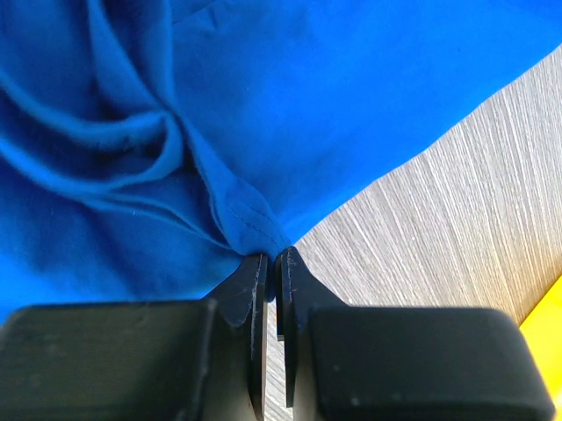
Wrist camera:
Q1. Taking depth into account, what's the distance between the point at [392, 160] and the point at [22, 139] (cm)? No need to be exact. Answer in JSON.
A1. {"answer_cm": 18}

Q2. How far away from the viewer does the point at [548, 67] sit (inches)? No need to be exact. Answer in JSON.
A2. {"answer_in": 10}

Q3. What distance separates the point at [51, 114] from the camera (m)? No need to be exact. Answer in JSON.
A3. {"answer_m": 0.11}

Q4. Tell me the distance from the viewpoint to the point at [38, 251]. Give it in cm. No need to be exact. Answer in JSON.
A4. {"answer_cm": 12}

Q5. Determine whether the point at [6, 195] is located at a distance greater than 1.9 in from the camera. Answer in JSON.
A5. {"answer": true}

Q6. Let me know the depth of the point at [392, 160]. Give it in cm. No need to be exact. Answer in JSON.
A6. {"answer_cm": 21}

